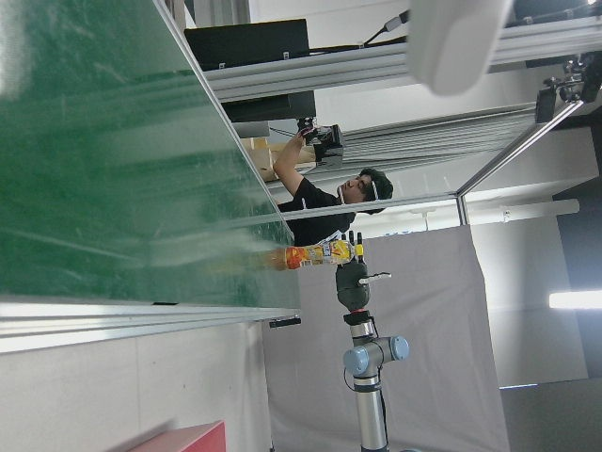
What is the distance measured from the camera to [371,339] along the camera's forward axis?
140.9 centimetres

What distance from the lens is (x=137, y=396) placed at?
0.67m

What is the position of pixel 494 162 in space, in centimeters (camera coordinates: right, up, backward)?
(63.0, 20.8, -142.6)

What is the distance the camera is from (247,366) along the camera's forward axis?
1.47 m

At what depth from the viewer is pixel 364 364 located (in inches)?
49.64

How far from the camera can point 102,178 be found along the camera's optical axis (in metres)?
0.23

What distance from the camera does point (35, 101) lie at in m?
0.18

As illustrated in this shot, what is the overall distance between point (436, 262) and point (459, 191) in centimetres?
31.3

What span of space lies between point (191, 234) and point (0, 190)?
222 mm

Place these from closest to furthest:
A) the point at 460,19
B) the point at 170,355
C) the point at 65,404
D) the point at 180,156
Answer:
1. the point at 460,19
2. the point at 180,156
3. the point at 65,404
4. the point at 170,355

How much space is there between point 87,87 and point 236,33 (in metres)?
1.00

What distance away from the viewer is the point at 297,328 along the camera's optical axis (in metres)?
1.79

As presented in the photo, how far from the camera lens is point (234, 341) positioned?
52.22 inches

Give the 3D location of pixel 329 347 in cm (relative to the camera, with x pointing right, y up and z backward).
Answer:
(11.1, -49.6, -177.4)

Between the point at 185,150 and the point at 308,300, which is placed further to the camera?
the point at 308,300

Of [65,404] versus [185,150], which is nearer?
[185,150]

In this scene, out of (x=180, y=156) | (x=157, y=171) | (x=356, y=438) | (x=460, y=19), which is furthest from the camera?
(x=356, y=438)

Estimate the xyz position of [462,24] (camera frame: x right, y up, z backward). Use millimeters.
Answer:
(67, 85, -183)

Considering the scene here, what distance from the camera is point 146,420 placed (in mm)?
694

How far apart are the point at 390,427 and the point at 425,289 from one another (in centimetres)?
56.0

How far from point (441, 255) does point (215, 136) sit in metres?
1.48

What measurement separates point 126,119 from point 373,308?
64.19 inches
